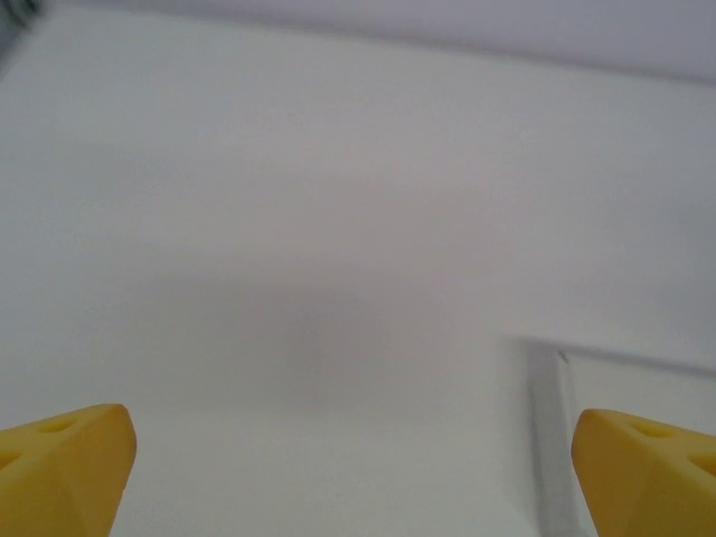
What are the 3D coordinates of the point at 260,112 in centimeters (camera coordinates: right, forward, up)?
(-8.4, 39.1, 14.0)

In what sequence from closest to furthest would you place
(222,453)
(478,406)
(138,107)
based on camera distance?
(222,453), (478,406), (138,107)

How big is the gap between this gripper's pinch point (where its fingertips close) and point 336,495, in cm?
18.2

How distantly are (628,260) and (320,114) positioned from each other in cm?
29.5

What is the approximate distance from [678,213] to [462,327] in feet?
0.846

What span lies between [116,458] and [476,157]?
14.91 inches

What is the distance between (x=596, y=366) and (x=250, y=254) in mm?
262

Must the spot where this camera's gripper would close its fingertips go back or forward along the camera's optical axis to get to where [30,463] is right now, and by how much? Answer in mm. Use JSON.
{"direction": "back", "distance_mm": 27}

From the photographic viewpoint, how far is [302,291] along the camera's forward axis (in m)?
0.309

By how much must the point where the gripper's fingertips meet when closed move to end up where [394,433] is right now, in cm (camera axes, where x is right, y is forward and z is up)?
(2.3, 17.7, -6.7)

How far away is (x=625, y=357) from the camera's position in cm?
31.9

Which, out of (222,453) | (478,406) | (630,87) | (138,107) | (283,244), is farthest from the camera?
(630,87)

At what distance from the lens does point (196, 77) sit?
40.2 centimetres

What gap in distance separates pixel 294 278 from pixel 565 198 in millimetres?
254

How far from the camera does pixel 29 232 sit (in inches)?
11.92

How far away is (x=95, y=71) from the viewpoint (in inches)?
15.28

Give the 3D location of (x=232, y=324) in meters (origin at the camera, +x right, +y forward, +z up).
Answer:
(-0.081, 0.290, -0.037)

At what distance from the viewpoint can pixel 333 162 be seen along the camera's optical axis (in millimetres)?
374

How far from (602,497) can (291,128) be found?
361 mm

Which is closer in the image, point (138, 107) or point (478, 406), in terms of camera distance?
point (478, 406)

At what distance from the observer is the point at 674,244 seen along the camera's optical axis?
38.2 cm

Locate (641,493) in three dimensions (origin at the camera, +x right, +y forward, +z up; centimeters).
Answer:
(4.9, 7.4, -3.8)

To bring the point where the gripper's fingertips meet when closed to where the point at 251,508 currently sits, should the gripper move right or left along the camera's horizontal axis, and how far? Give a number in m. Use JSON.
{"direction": "left", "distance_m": 0.059}

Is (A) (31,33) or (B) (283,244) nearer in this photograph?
(B) (283,244)

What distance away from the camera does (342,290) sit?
314mm

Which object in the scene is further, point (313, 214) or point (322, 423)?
point (313, 214)

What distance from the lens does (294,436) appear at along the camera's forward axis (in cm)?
26.1
